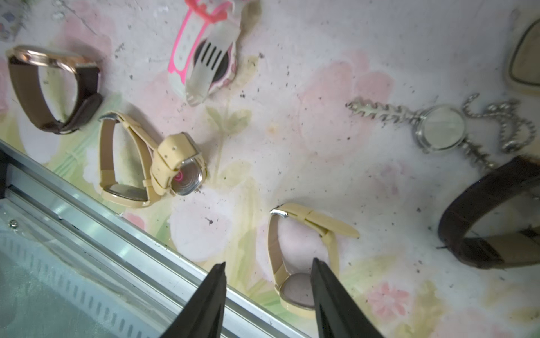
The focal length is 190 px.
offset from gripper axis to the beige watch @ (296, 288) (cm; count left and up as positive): [-2.1, -4.9]
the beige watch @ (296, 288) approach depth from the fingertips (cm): 2.4
